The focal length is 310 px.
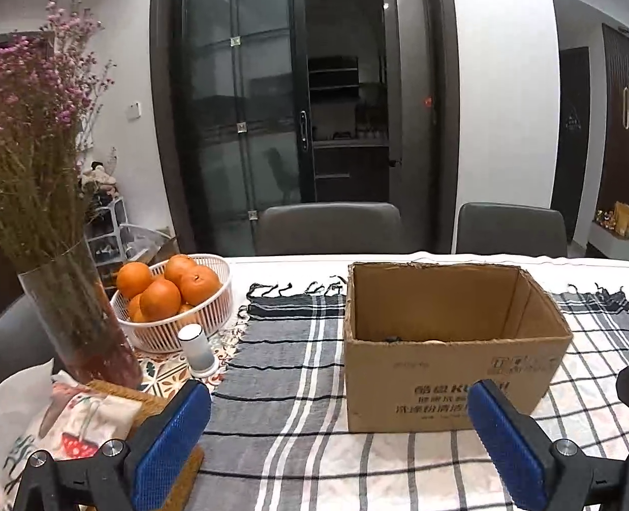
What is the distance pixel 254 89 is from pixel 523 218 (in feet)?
4.483

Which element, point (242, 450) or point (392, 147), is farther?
point (392, 147)

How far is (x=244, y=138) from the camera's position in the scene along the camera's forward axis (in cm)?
156.6

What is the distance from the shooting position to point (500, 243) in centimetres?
73.7

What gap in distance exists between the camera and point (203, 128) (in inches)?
61.59

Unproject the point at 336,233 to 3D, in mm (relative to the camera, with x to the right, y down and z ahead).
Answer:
(53, -54, 774)

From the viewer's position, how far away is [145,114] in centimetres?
143.5

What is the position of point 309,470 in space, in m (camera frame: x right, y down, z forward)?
(-0.009, 0.229, 0.278)

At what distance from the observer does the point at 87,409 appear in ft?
0.642

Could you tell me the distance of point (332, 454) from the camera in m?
0.295

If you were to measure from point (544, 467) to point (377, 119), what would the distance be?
11.833 ft

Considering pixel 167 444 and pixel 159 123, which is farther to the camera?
pixel 159 123

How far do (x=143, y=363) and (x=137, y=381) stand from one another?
5.2 cm

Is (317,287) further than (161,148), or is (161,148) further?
(161,148)

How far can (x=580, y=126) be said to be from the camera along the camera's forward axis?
6.638ft

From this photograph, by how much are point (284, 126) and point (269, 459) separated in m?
1.514

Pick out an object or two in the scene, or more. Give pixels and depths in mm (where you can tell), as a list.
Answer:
- open cardboard box [449,380]: 256 mm
- tissue pack [63,420]
- small white cylinder [196,349]: 408 mm

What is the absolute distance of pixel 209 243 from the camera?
188.4cm
